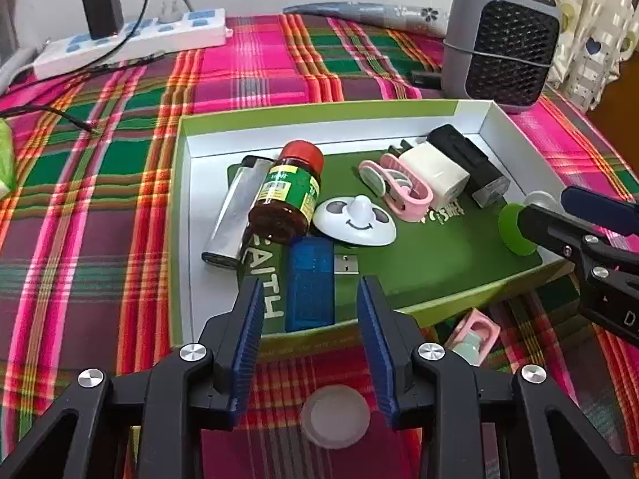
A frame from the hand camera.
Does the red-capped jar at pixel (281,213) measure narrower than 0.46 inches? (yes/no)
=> no
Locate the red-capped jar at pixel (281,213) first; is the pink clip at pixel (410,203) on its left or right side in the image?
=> right
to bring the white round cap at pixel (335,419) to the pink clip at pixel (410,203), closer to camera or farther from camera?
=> farther
